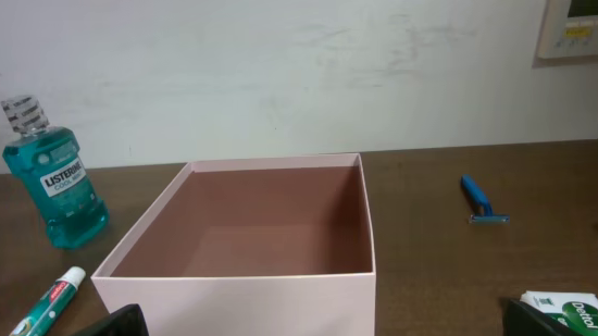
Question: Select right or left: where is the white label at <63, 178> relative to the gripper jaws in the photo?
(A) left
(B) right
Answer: A

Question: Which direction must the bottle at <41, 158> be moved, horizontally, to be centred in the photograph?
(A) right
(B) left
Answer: A

